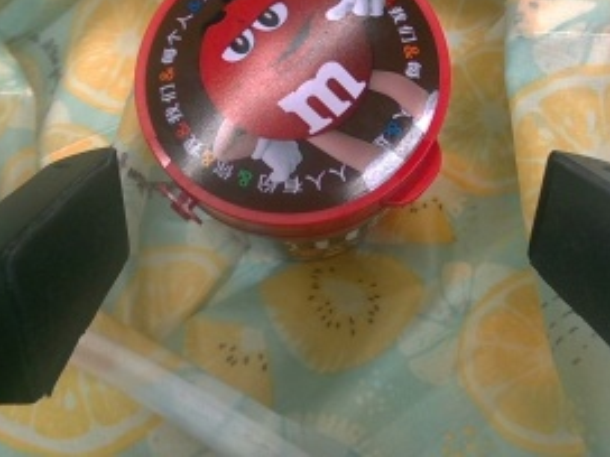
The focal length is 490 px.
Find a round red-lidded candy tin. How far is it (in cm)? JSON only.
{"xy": [294, 81], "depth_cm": 9.5}
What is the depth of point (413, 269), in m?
0.146
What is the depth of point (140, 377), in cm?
9.3
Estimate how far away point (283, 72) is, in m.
0.095
